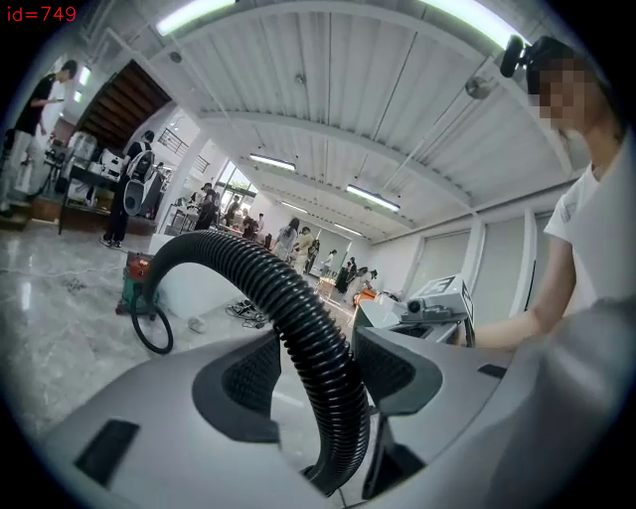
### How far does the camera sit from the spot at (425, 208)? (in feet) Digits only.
9.3

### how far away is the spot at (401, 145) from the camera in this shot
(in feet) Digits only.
5.6

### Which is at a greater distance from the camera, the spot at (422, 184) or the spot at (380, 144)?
spot at (422, 184)

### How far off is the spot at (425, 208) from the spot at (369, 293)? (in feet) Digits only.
8.8

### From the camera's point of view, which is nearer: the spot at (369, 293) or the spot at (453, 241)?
spot at (453, 241)

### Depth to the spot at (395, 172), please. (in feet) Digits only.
7.5

